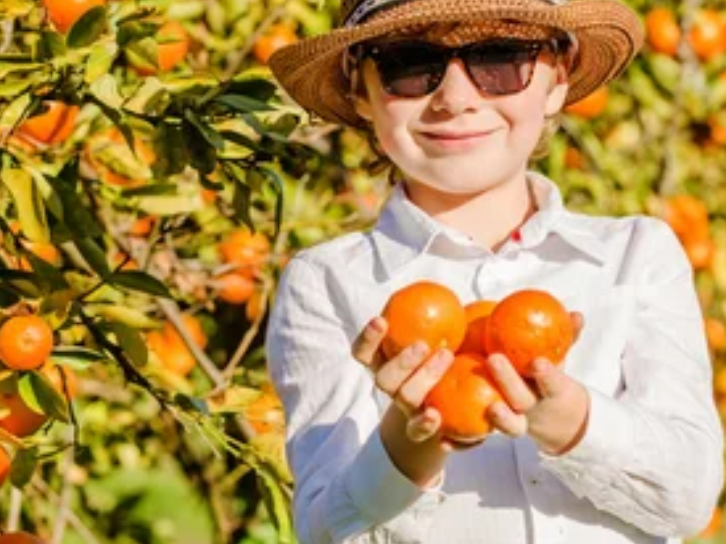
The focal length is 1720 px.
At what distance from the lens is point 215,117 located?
1845 millimetres

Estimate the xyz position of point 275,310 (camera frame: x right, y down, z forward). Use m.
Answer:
(-0.09, 0.04, 1.79)

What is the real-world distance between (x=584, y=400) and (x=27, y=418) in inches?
23.4

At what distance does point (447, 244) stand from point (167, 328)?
945mm

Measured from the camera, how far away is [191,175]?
243 cm

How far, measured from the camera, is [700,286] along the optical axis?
133 inches

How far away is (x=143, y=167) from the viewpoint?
2054 mm

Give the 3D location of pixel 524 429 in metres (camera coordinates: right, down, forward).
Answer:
(0.13, 0.13, 1.38)

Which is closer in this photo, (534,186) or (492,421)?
(492,421)

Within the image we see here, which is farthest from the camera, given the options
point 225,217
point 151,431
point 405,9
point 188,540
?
point 188,540

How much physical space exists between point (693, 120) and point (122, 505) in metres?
1.34

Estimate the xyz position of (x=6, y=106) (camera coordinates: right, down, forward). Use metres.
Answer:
(-0.36, -0.17, 1.74)

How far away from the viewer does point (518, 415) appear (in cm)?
137

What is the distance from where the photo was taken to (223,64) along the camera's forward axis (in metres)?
2.93

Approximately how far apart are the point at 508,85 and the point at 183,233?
1.03 m

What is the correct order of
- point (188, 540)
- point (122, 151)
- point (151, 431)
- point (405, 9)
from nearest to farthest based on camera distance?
point (405, 9)
point (122, 151)
point (151, 431)
point (188, 540)

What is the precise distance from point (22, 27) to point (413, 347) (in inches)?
41.5

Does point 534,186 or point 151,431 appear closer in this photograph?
point 534,186

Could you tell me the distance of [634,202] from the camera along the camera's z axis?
3.11 metres

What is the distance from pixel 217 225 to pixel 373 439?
44.6 inches

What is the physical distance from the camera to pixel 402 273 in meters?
1.75

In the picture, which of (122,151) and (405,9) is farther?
(122,151)

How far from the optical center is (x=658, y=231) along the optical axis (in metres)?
1.79
